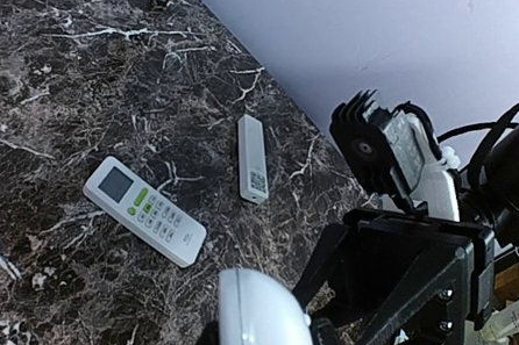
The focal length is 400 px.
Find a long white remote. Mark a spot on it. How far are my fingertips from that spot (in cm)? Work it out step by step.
Where the fingertips would meet: pixel (269, 337), depth ≈ 9.2 cm
Long white remote: pixel (115, 188), depth ≈ 38.8 cm
Forward = object depth - fingertip depth = 38.8 - 9.2 = 29.6 cm
Right of the fingertips ≈ -15.0 cm
Down from the fingertips ≈ 1.0 cm
Straight-line distance = √(forward² + right² + down²) = √(29.6² + (-15.0)² + 1.0²) = 33.2 cm
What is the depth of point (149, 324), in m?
0.33
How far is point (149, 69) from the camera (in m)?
0.56
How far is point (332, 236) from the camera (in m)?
0.23
